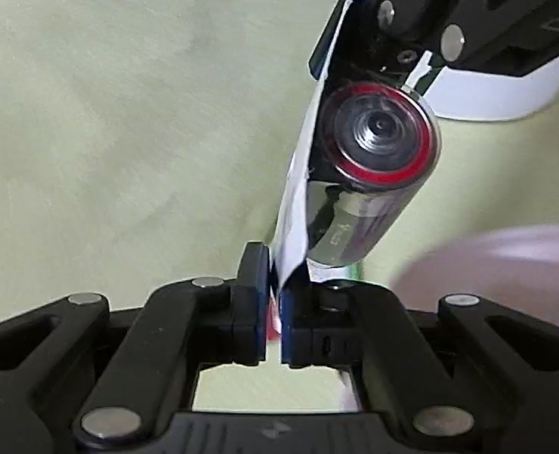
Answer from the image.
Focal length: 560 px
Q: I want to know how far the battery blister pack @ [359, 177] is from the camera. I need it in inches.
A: 5.2 inches from the camera.
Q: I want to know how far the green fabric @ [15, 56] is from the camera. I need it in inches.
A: 12.7 inches from the camera.
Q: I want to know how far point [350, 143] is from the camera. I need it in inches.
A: 5.2 inches from the camera.
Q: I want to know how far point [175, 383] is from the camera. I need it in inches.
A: 3.0 inches from the camera.
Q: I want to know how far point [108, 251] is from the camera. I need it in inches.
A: 14.4 inches from the camera.
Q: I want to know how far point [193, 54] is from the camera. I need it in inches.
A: 14.1 inches from the camera.
